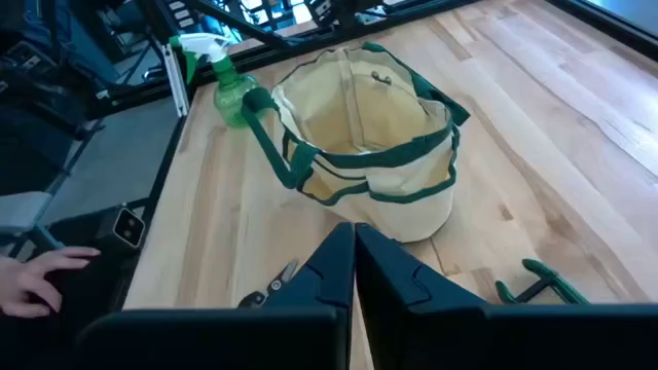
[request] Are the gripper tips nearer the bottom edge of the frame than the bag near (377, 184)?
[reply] Yes.
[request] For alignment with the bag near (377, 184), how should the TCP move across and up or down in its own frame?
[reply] Right: 1.2 in, down: 1.6 in.
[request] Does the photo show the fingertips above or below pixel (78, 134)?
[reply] Below.
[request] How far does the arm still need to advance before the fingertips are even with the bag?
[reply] 6.2 in.
